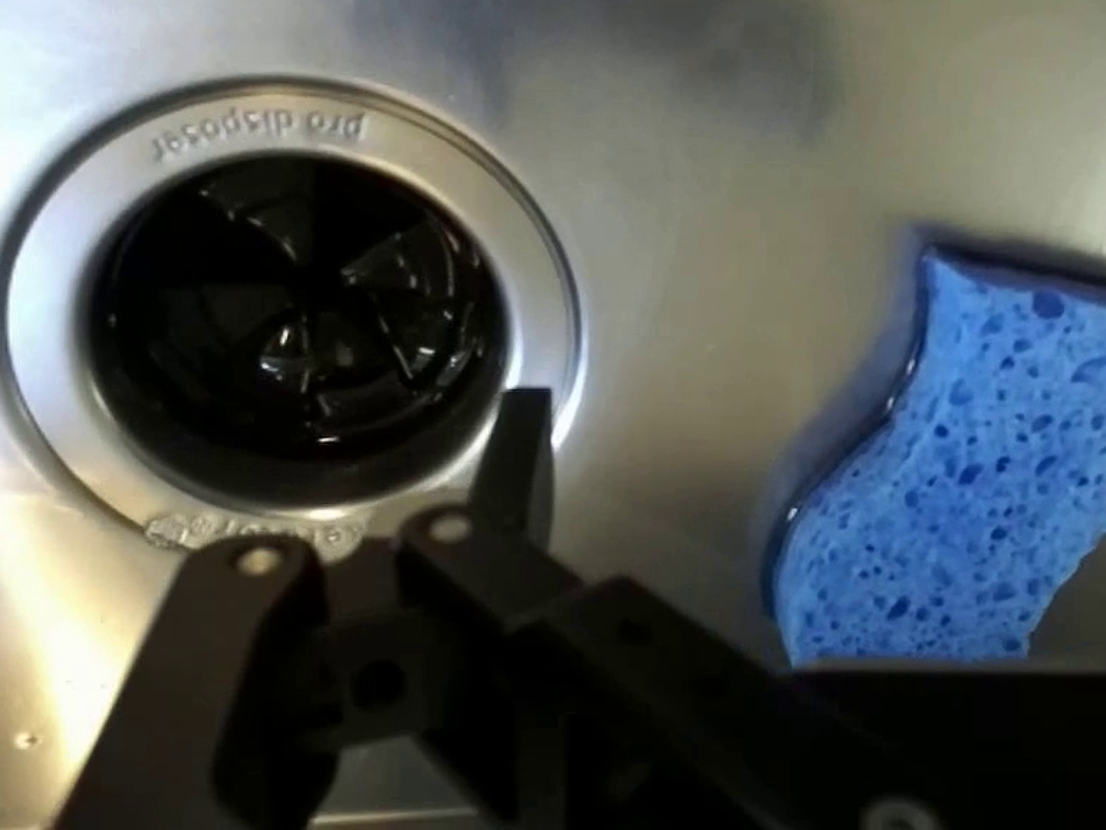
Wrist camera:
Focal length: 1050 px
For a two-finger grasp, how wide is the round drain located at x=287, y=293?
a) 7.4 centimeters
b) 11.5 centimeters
b
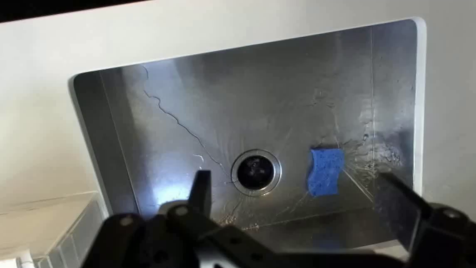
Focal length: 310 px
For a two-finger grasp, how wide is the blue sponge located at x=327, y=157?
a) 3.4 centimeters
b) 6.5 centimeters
b
